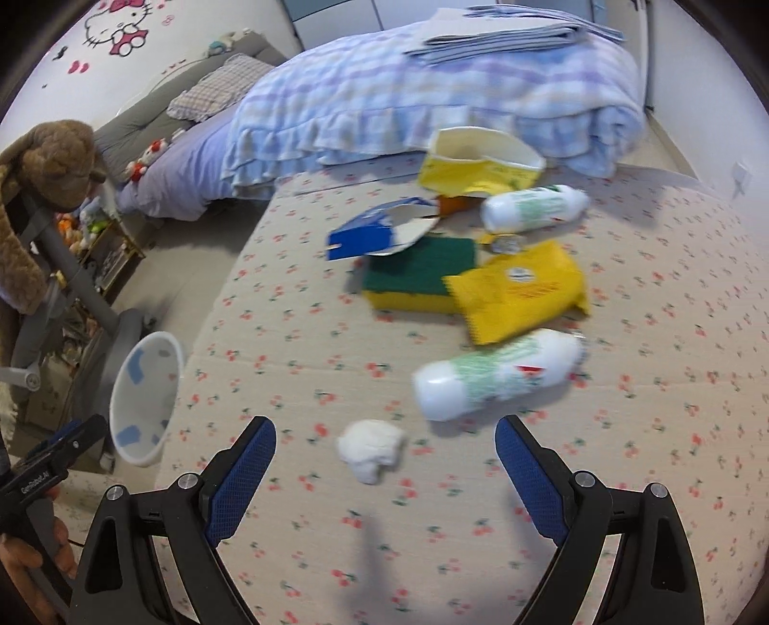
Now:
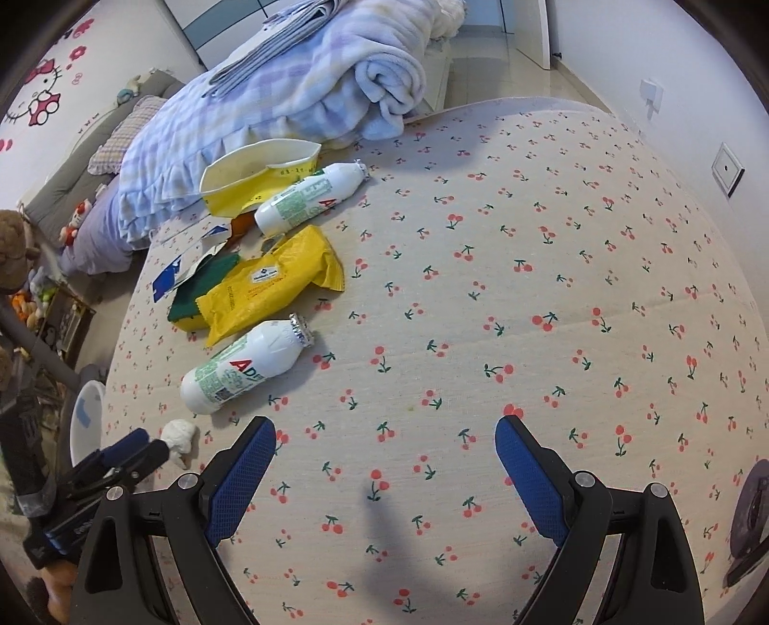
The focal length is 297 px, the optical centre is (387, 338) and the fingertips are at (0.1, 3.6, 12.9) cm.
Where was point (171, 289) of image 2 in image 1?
[369, 251]
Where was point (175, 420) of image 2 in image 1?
[372, 421]
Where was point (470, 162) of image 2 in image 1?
[655, 225]
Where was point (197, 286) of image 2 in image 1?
[417, 260]
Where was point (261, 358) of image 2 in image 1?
[554, 369]
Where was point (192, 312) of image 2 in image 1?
[421, 289]
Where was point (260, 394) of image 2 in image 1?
[513, 405]
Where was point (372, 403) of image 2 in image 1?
[621, 424]
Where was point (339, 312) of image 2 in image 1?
[590, 336]
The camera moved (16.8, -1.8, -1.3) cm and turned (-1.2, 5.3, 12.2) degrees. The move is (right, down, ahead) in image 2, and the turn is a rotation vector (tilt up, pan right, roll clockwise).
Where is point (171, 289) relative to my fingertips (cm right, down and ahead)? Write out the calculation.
In image 1: (369, 251)
Lens distortion: too large to triangulate
Depth ≈ 22.3 cm
Right of the camera ≈ -20.3 cm
Down from the camera ≈ -4.6 cm
Offset = (right, down, depth) - fingertips = (-20.3, -4.6, 22.3) - (0.1, 3.6, 12.9) = (-20.4, -8.2, 9.4) cm
Between the fingers? no
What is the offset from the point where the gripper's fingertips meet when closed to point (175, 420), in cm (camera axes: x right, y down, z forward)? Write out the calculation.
In image 1: (372, 421)
Lens distortion: too large to triangulate
Depth ≈ 20.2 cm
Right of the camera ≈ -18.3 cm
Down from the camera ≈ 7.1 cm
Offset = (right, down, depth) - fingertips = (-18.3, 7.1, 20.2) - (0.1, 3.6, 12.9) = (-18.4, 3.5, 7.3) cm
Between the fingers? no
